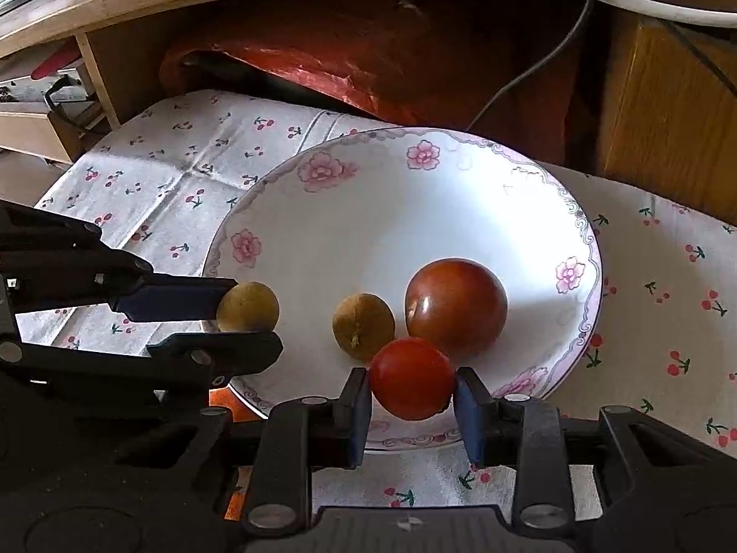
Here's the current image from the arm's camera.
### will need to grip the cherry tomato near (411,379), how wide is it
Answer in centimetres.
Close to 2.8 cm.

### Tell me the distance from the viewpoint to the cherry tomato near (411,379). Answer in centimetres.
Around 14.1 cm.

